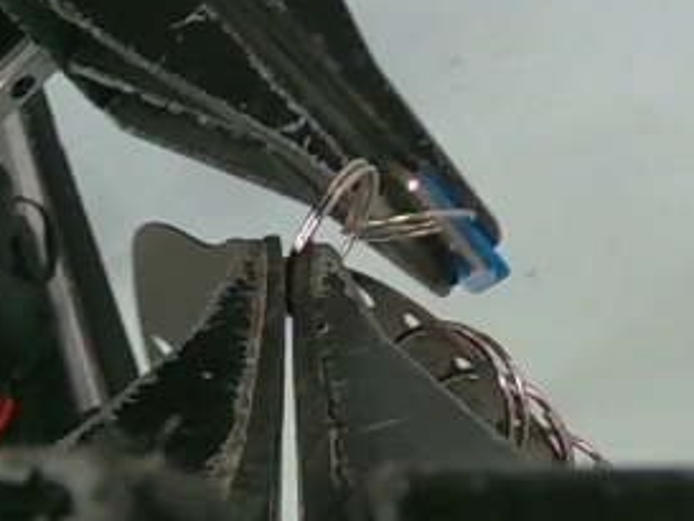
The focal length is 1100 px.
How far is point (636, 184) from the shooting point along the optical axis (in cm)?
56.5

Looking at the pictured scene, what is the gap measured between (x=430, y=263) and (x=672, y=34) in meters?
0.49

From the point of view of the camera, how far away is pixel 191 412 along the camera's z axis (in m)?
0.09

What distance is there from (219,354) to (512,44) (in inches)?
23.02

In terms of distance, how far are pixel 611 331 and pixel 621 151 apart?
0.377ft

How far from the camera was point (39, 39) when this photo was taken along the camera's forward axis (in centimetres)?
18.5

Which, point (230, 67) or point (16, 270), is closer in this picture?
point (230, 67)

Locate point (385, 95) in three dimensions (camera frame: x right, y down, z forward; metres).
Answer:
(0.006, -0.027, 0.177)

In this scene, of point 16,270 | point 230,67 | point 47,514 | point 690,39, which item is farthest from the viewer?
point 690,39

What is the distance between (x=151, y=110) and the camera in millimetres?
211

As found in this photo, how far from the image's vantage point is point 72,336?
22.92 inches

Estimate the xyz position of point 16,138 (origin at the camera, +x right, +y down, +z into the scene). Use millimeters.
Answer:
(-218, -80, 705)

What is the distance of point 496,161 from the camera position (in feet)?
1.97

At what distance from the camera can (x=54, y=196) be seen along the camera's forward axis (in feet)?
2.19

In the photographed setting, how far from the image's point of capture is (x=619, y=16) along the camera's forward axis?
2.135ft

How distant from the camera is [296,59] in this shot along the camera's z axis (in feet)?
0.56

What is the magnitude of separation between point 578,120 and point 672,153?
0.182ft

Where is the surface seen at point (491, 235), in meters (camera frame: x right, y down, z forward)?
(0.025, -0.005, 0.193)

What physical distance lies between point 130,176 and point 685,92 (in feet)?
1.07

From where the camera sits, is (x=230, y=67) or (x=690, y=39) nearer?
(x=230, y=67)

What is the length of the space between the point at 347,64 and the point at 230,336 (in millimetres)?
78

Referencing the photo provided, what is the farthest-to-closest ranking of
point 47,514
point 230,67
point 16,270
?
1. point 16,270
2. point 230,67
3. point 47,514

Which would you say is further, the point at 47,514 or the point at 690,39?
the point at 690,39
